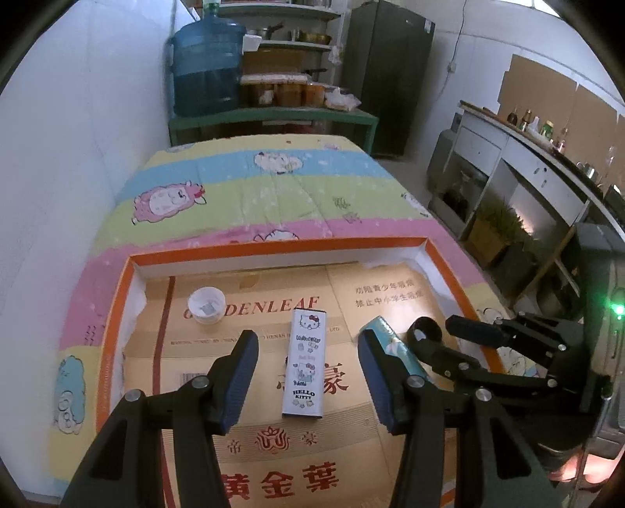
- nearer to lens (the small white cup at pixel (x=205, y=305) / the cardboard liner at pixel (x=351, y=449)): the cardboard liner
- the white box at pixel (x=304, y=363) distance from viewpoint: 14.9 centimetres
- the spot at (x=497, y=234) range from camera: 93.4 centimetres
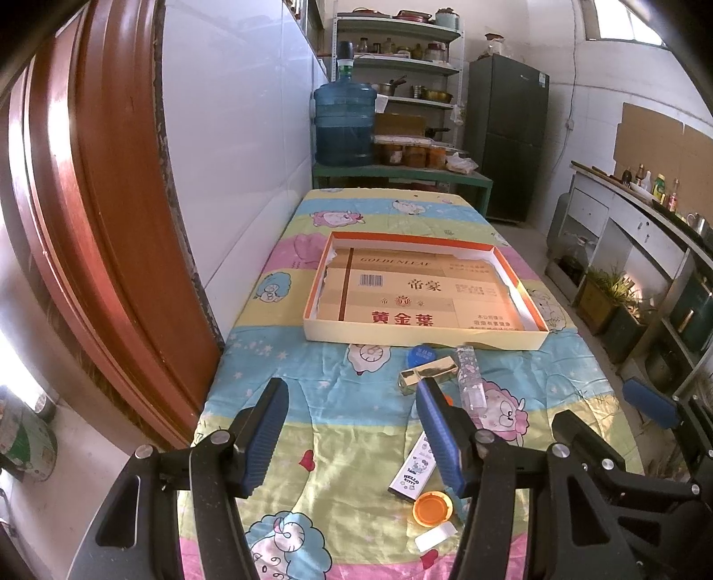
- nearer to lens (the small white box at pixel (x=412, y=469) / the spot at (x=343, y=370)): the small white box at pixel (x=412, y=469)
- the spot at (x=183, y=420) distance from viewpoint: 25.5 centimetres
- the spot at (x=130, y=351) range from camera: 18.2 centimetres
